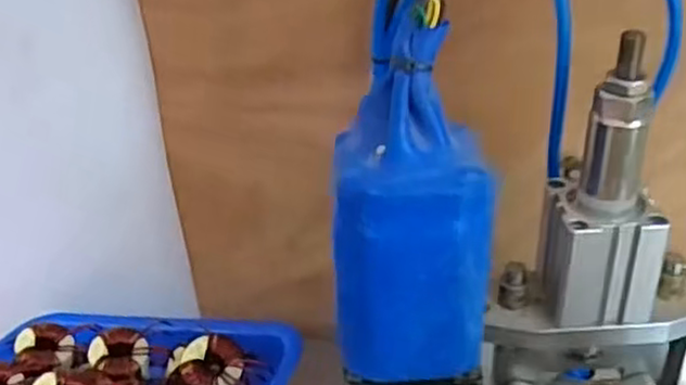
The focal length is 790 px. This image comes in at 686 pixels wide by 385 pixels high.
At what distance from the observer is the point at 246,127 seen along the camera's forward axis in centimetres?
50.6

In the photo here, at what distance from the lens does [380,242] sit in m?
0.290

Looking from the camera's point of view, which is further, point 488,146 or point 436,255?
point 488,146

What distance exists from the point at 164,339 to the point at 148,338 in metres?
0.012

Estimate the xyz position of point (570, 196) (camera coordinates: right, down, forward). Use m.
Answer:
(0.103, 0.002, 0.354)

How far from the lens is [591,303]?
0.351 meters

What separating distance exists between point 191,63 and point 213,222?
0.117 metres

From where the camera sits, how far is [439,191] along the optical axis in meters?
0.281

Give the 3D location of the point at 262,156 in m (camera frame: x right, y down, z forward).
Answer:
(-0.053, -0.023, 0.515)

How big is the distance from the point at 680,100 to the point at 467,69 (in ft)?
0.396

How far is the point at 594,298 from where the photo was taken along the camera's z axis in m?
0.350

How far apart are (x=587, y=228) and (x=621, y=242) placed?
17mm

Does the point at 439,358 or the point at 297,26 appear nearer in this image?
the point at 439,358

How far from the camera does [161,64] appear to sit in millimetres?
488

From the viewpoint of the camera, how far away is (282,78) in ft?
1.584

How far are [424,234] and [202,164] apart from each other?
267 millimetres

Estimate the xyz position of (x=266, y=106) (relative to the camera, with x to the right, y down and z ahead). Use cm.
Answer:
(-4.8, -5.4, 49.7)

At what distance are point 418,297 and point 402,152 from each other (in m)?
0.058

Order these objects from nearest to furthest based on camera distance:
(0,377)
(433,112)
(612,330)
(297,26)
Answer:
(433,112)
(612,330)
(297,26)
(0,377)

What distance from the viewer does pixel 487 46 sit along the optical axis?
475mm

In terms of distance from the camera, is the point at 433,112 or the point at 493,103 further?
the point at 493,103

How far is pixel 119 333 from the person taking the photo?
53.3 cm

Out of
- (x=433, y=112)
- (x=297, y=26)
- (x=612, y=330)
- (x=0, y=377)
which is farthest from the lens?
(x=0, y=377)
